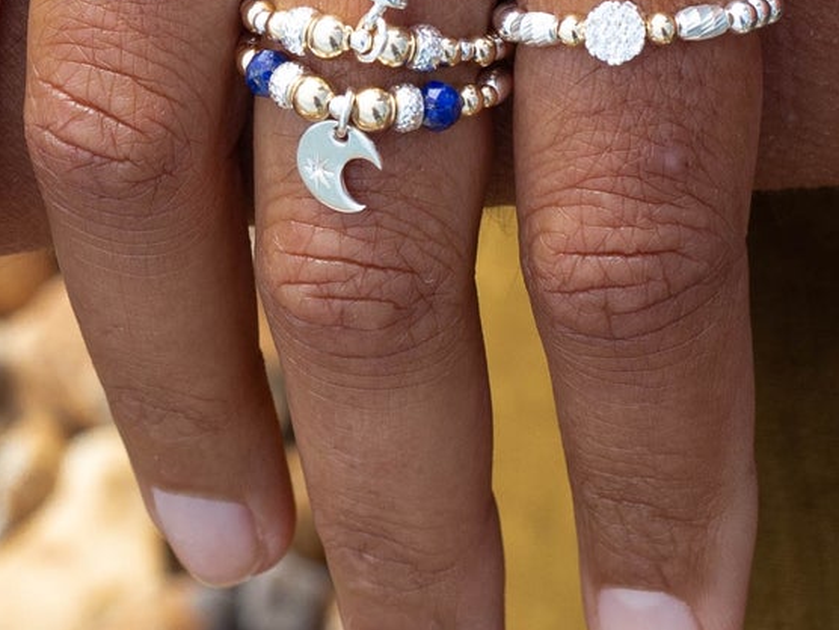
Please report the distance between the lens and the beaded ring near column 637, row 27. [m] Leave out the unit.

0.238

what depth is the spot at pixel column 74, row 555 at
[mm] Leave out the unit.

391

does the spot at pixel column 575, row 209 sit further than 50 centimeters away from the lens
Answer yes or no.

no

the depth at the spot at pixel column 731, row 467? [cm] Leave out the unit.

25.3

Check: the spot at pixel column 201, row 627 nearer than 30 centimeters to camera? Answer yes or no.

no

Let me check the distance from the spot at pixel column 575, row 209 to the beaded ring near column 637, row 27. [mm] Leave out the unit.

15

